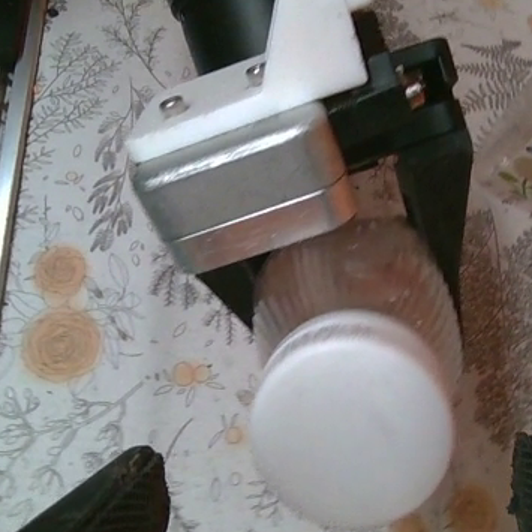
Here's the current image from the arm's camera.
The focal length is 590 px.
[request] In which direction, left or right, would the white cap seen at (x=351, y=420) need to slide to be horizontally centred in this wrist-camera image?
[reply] left
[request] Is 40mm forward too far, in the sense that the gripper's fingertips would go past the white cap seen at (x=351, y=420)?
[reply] yes
